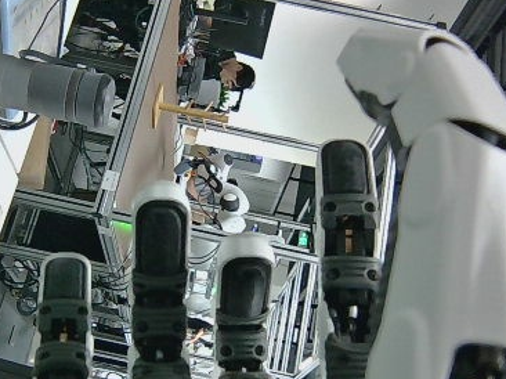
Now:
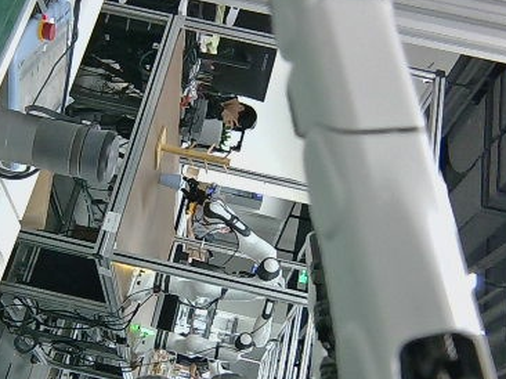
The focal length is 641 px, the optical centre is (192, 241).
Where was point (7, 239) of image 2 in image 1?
[5, 192]
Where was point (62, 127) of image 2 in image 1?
[57, 71]
